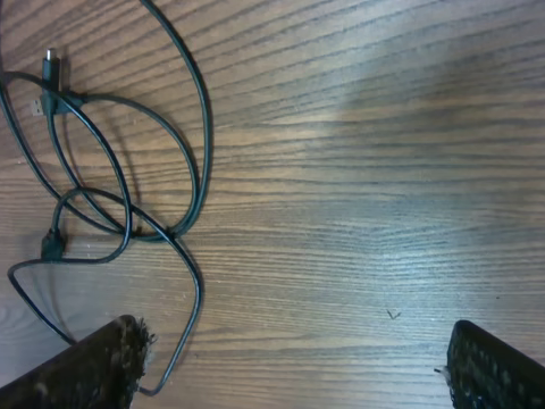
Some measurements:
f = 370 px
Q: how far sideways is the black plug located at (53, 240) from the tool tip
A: It's 22.4 cm left.
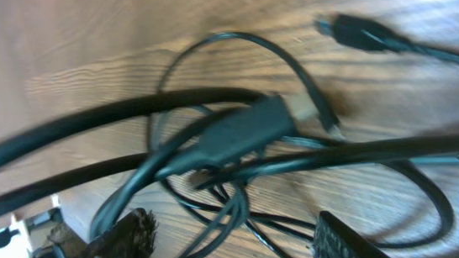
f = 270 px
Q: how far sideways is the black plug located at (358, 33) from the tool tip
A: It's 6.4 cm right.
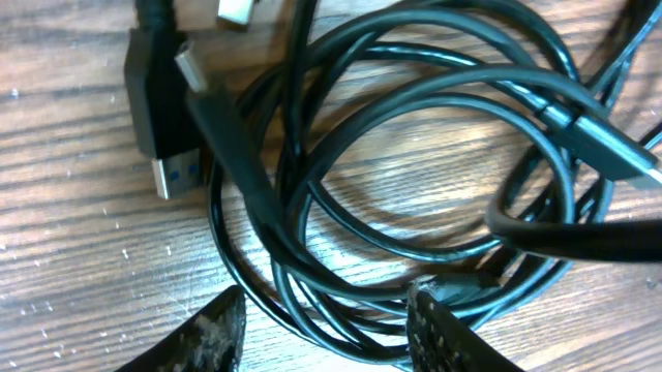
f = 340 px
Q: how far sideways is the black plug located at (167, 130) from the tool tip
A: It's 3.8 cm left.
